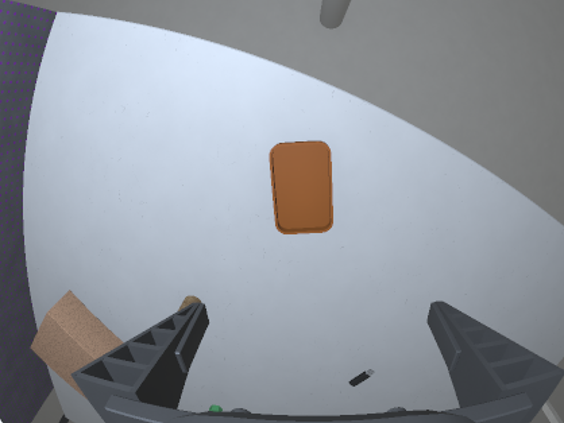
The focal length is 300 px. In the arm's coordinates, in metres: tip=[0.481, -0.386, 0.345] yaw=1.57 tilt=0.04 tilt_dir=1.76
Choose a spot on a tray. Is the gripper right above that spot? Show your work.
Tray: at (301, 186)
Spot straight below the gripper: (309, 175)
Offset right in the image: about -0.011 m
Offset up in the image: about -0.015 m
Image right, in the arm's axes = (cos(yaw), sin(yaw)) = (cos(1.57), sin(1.57)) = (0.001, 1.000)
Image up, in the arm's axes = (-sin(yaw), cos(yaw)) = (-1.000, 0.001)
Move = offset right * image right + offset up * image up = -0.011 * (0.001, 1.000) + (-0.015) * (-1.000, 0.001) = (0.015, -0.011) m
New position = tip + move = (0.481, -0.386) + (0.015, -0.011) = (0.496, -0.397) m
Length of the move = sqrt(0.015^2 + (-0.011)^2) = 0.019 m
Lined up (within 0.02 m)? 0.019 < 0.02, so yes
